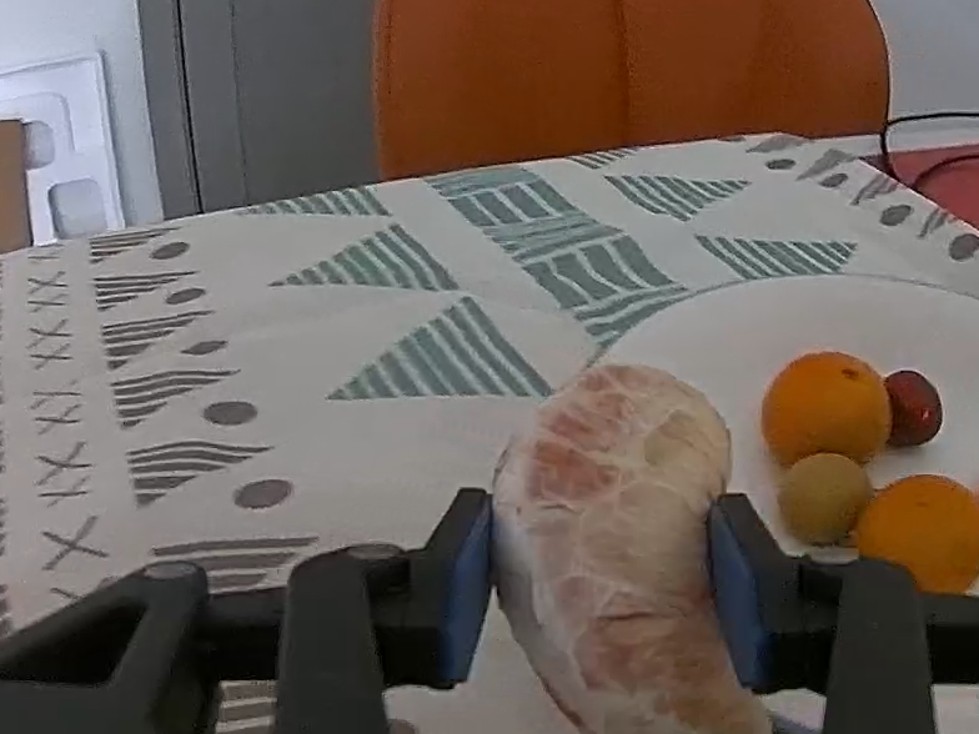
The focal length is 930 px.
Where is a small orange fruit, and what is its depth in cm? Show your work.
Position in the image: (828, 398)
Opposite edges: (761, 412), (888, 404)
Size in pixels = sqrt((888 - 761)^2 + (412 - 404)^2) = 127 px
Physical size ≈ 4.0 cm
Depth = focal length * physical size / size in pixels = 930 * 4.0 / 127 = 29.3 cm
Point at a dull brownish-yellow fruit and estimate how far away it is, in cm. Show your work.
Position in the image: (821, 494)
Opposite edges: (785, 474), (855, 518)
Size in pixels = sqrt((855 - 785)^2 + (518 - 474)^2) = 83 px
Physical size ≈ 2.4 cm
Depth = focal length * physical size / size in pixels = 930 * 2.4 / 83 = 26.9 cm
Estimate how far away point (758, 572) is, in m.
0.11
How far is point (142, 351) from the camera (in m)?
0.33
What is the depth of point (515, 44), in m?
0.71
